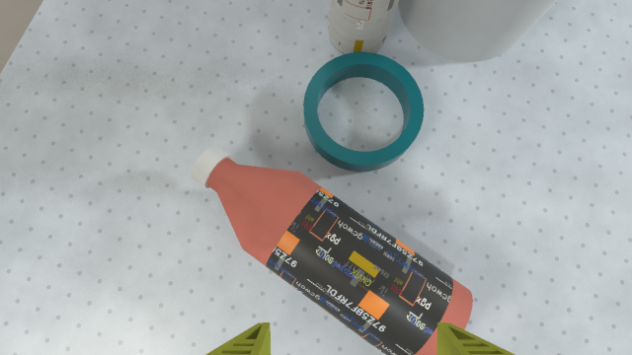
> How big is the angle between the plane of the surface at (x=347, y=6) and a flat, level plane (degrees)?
Roughly 90 deg.
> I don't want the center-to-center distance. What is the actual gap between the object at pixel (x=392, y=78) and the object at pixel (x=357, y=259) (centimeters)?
Roughly 3 centimeters.
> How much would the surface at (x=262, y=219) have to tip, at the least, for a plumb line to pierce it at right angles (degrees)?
Roughly 17 deg.
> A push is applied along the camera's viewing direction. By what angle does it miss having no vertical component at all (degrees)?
Roughly 78 deg.
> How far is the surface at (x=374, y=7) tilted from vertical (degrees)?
Roughly 0 deg.
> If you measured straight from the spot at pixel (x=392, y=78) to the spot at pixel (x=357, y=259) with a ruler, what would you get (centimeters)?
Roughly 16 centimeters.
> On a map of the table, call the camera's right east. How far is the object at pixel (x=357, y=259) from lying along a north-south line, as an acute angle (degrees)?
Roughly 57 deg.
